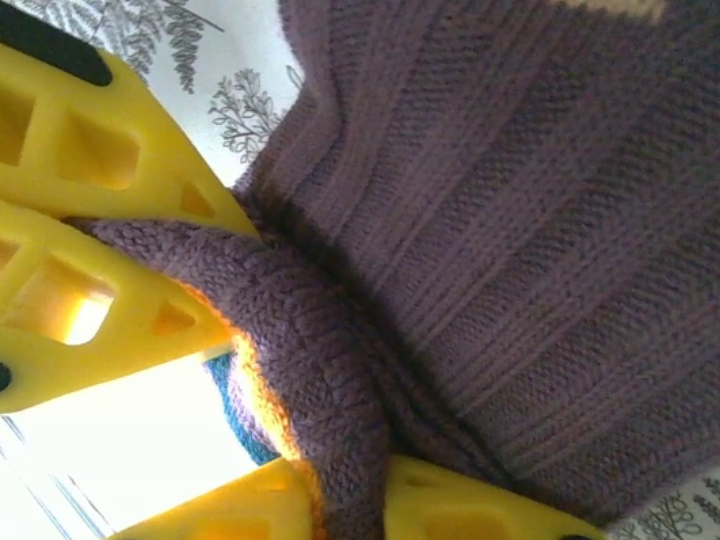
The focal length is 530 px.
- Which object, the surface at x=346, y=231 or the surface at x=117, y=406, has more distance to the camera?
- Of the surface at x=346, y=231 and the surface at x=117, y=406, the camera is farther from the surface at x=117, y=406.
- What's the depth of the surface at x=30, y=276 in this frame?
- The distance between the lens and the surface at x=30, y=276 is 2.6 inches.
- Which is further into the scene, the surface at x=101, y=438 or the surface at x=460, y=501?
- Between the surface at x=101, y=438 and the surface at x=460, y=501, the one lying at greater depth is the surface at x=101, y=438.
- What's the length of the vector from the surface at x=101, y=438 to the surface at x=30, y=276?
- The real-world distance between the surface at x=101, y=438 and the surface at x=30, y=276 is approximately 5.7 inches.
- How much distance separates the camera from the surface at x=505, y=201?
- The distance from the camera to the surface at x=505, y=201 is 2.7 inches.
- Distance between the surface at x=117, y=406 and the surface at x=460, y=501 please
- The estimated distance from the surface at x=460, y=501 to the surface at x=117, y=406 is 5.4 inches.
